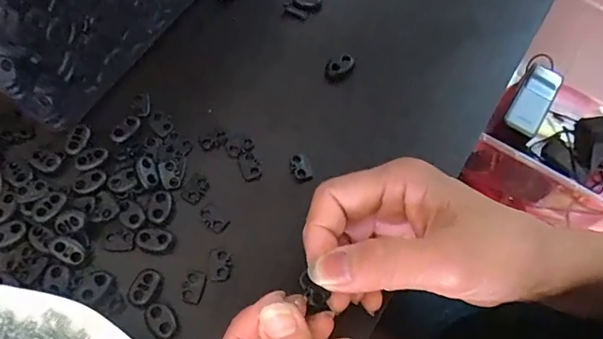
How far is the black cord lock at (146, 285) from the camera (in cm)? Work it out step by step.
Edges: (155, 270), (133, 304)
True size ≈ 2.3 cm
Size in pixels = √((155 − 133)² + (304 − 270)²) = 40 px
Focal length ≈ 490 px
Depth = focal length × true size ÷ size in pixels = 490 × 2.3 ÷ 40 = 28.2 cm
